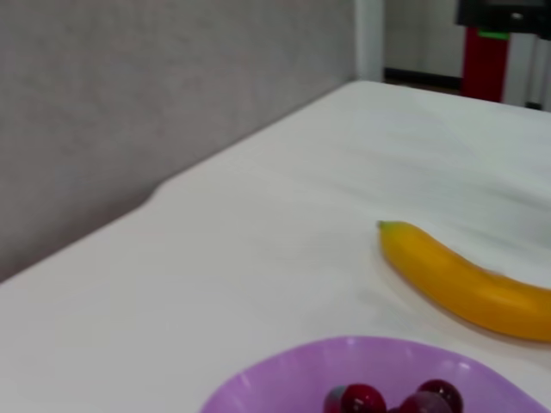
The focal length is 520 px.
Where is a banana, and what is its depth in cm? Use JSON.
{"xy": [464, 280], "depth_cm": 39.8}
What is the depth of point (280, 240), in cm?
51.3
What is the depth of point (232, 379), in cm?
35.3
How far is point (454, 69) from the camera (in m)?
2.809
